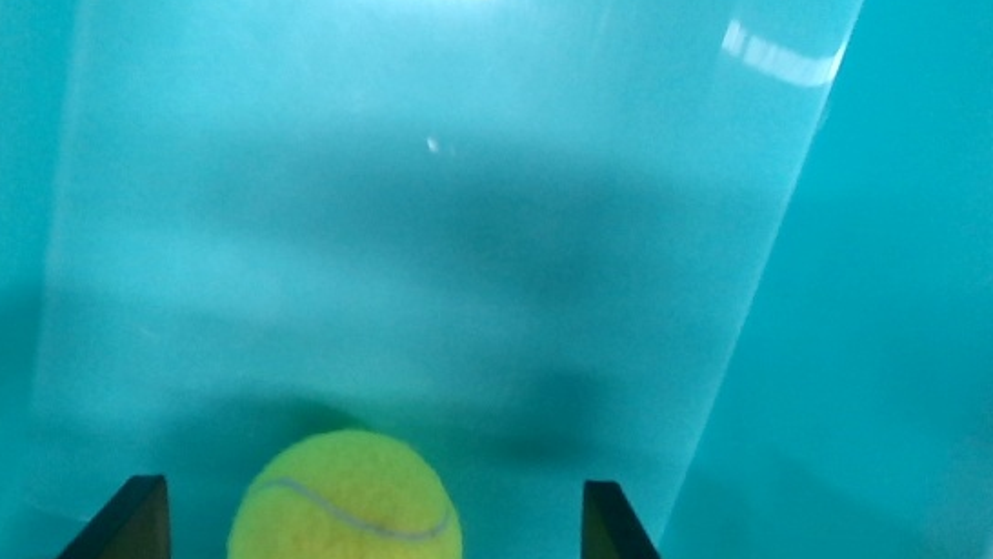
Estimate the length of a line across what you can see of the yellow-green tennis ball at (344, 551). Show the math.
Physical size ≈ 6.5 cm
Endpoints: (228, 551), (462, 551)
Size in the image = 462 − 228 = 234 px
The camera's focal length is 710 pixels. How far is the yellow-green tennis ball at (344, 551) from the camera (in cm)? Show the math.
Depth = focal length × physical size / size in the image = 710 × 6.5 / 234 = 19.7 cm
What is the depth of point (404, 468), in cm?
20.3
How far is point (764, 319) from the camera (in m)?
0.223
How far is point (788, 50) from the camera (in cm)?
20.9
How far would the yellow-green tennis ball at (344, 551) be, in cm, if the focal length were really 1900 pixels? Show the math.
Depth = focal length × physical size / size in the image = 1900 × 6.5 / 234 = 52.8 cm
